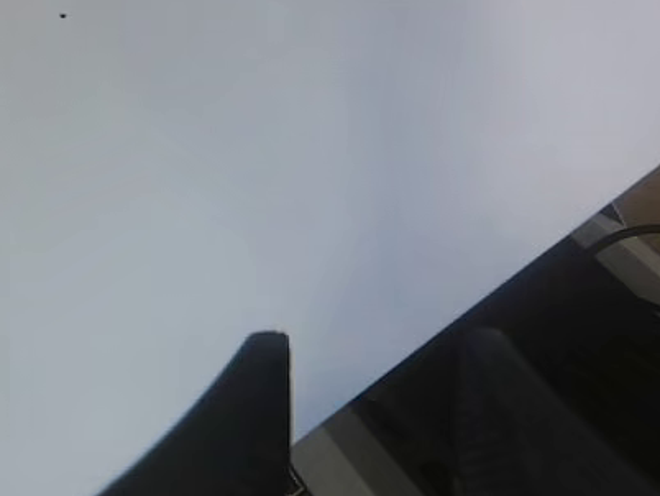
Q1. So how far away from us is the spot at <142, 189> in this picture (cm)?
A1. 32

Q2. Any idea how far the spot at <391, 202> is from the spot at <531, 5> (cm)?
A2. 10

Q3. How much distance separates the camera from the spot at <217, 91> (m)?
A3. 0.32

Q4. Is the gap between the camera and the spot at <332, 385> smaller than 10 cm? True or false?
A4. False.

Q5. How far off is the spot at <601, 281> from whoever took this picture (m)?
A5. 0.65

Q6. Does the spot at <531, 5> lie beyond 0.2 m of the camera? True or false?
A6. True.

